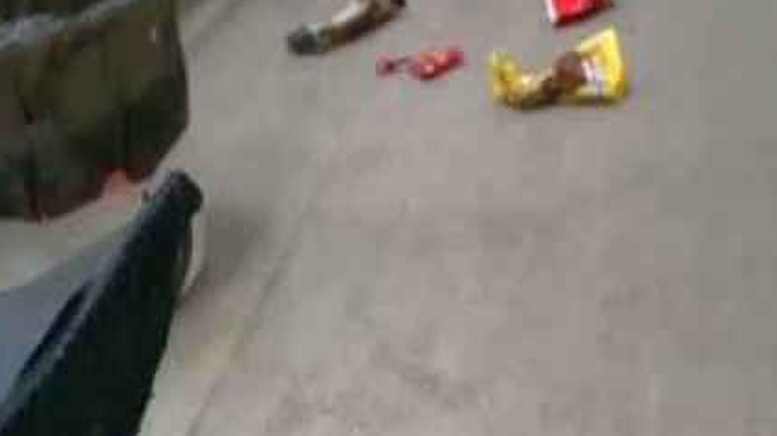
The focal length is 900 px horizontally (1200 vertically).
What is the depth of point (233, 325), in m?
0.915
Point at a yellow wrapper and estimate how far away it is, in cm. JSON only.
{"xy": [590, 74], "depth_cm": 118.2}
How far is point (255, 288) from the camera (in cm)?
95.5
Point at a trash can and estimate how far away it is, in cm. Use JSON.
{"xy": [46, 52], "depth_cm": 78.3}
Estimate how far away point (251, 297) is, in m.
0.944
